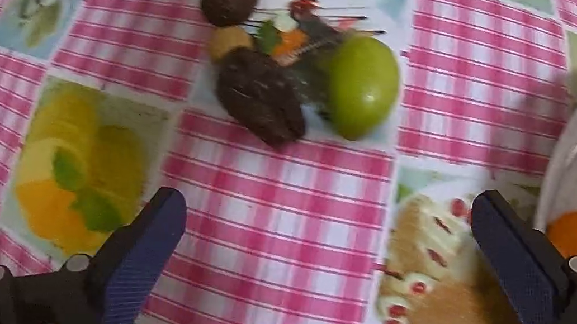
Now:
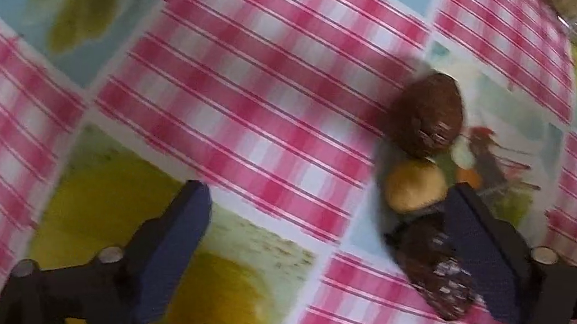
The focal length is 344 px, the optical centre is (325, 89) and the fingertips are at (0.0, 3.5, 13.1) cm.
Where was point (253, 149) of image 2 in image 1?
[131, 58]
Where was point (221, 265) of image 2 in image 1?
[113, 132]
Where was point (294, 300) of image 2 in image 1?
[158, 147]
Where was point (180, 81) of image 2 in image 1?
[93, 37]
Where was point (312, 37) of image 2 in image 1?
out of view
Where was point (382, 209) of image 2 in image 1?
[213, 73]
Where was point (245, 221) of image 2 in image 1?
[126, 100]
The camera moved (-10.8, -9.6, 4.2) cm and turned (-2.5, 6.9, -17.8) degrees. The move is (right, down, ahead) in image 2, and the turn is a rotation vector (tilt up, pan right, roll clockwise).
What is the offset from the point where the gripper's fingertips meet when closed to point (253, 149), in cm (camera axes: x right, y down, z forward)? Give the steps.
In image 1: (131, 58)
Lens distortion: too large to triangulate
Estimated depth ≈ 14.0 cm
Right of the camera = (x − centre x) × depth / focal length = (253 − 325) × 14.0 / 344 = -2.9 cm
Down from the camera = (y − centre y) × depth / focal length = (149 − 89) × 14.0 / 344 = 2.4 cm
Offset = (right, down, depth) − fingertips = (-2.9, 2.4, 14.0) − (0.0, 3.5, 13.1) = (-2.9, -1.1, 0.9) cm
Between the fingers? maybe
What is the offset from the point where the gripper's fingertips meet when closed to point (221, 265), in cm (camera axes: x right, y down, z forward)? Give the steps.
In image 1: (113, 132)
Lens distortion: too large to triangulate
Estimated depth ≈ 12.0 cm
Right of the camera ≈ -4.2 cm
Down from the camera ≈ 7.1 cm
Offset = (right, down, depth) − fingertips = (-4.2, 7.1, 12.0) − (0.0, 3.5, 13.1) = (-4.2, 3.6, -1.1) cm
Between the fingers? no
